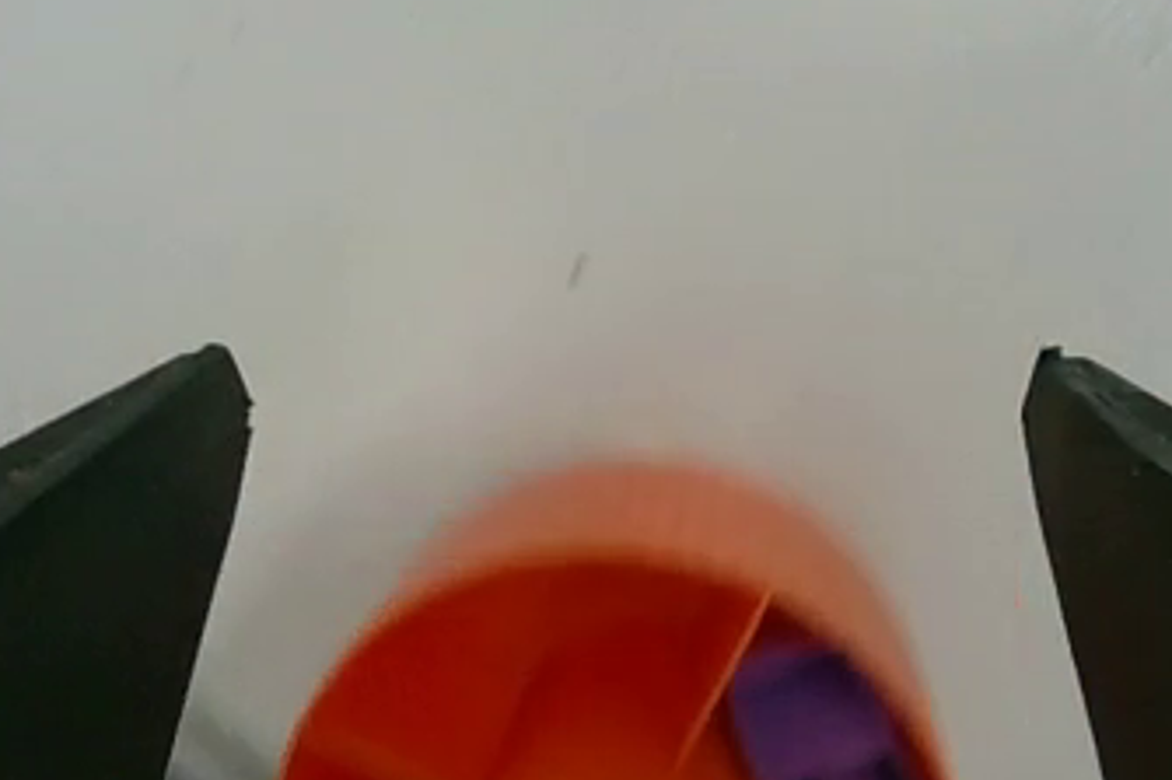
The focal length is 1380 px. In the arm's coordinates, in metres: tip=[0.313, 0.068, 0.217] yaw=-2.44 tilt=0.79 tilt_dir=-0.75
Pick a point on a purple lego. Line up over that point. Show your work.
Purple lego: at (823, 750)
Going straight down, the gripper lands at: (755, 226)
Offset right in the picture: about 0.019 m
Offset up in the picture: about -0.106 m
Picture right, in the arm's axes = (cos(yaw), sin(yaw)) = (cos(-2.44), sin(-2.44)) = (-0.764, -0.645)
Picture up, in the arm's axes = (-sin(yaw), cos(yaw)) = (0.645, -0.764)
Move = offset right * picture right + offset up * picture up = 0.019 * (-0.764, -0.645) + (-0.106) * (0.645, -0.764) = (-0.083, 0.069) m
New position = tip + move = (0.313, 0.068) + (-0.083, 0.069) = (0.230, 0.137) m
Distance to move = sqrt((-0.083)^2 + 0.069^2) = 0.108 m
Lined up before the move (within 0.02 m)? 0.108 >= 0.02, so no
